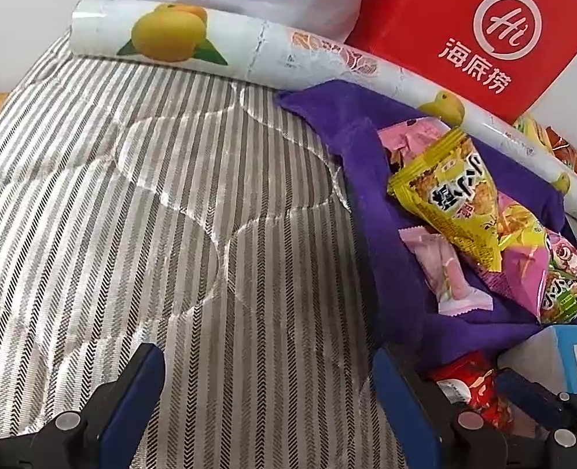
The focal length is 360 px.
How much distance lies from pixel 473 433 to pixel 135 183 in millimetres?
197

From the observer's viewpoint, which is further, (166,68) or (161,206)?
(166,68)

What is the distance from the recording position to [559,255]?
28.2 cm

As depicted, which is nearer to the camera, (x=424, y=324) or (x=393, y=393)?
(x=393, y=393)

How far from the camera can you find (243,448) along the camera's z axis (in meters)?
0.135

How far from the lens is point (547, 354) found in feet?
0.575

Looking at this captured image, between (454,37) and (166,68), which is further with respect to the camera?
(454,37)

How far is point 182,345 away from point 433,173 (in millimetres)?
166

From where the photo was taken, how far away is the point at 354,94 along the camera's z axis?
25.5cm

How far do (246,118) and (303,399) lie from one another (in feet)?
0.645

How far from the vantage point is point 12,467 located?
0.163 ft

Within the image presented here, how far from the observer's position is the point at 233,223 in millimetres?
200

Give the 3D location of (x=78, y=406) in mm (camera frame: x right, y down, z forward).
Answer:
(-88, 72, 118)

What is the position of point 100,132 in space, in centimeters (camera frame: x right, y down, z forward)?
(-12.0, -6.8, 20.1)

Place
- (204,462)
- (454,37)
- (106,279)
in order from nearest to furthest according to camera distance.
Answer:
(204,462)
(106,279)
(454,37)

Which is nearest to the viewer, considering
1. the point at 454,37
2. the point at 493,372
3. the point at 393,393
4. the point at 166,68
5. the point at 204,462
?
the point at 393,393

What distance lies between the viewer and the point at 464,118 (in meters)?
0.307

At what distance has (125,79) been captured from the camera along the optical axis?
0.234 meters

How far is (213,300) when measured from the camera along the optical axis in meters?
0.170

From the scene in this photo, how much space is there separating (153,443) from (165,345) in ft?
0.149

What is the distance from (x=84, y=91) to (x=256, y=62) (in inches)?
5.17

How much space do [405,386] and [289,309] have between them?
10.0cm

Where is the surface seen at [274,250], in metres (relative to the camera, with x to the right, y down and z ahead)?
(-0.008, 0.009, 0.200)
